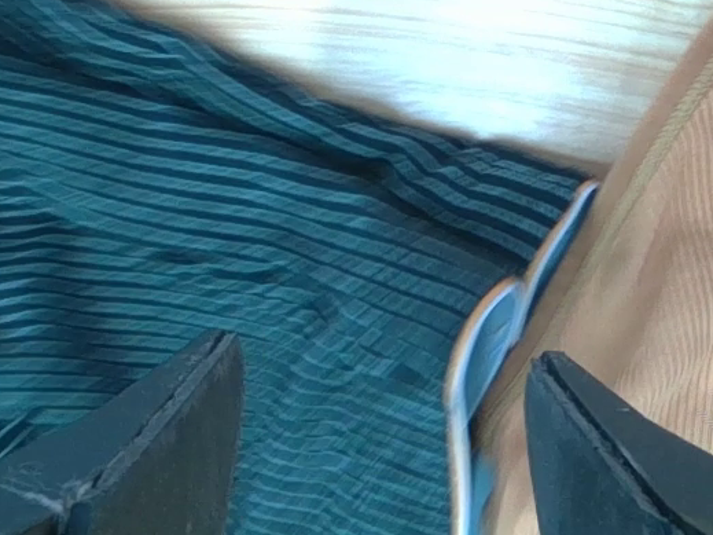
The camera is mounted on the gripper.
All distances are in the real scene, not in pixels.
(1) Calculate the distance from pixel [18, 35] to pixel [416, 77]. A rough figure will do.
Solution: 124 mm
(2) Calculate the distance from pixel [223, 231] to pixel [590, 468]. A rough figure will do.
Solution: 171 mm
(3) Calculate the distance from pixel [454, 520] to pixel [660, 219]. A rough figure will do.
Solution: 87 mm
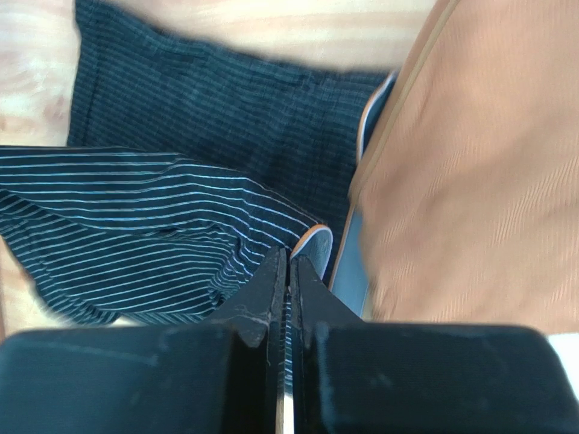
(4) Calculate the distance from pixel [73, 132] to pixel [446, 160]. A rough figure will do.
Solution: 275 mm
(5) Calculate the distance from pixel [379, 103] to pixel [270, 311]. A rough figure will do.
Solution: 149 mm
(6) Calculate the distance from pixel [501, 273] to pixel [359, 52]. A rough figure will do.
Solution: 139 mm
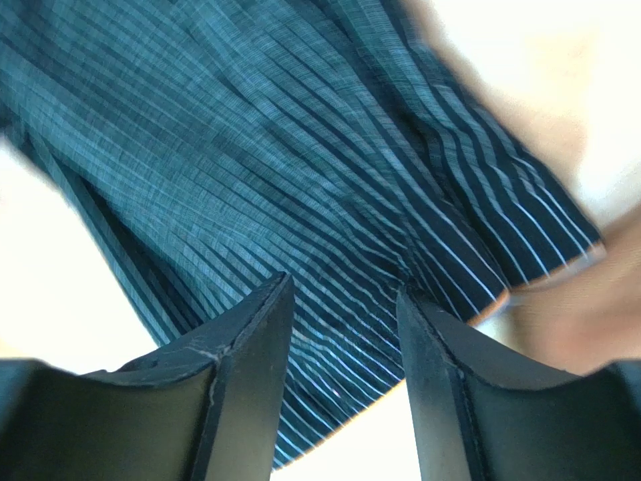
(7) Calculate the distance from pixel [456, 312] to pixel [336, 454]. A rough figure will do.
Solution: 114 mm
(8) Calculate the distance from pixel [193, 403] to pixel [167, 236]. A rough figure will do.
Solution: 140 mm
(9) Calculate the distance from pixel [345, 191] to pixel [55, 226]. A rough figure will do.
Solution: 174 mm
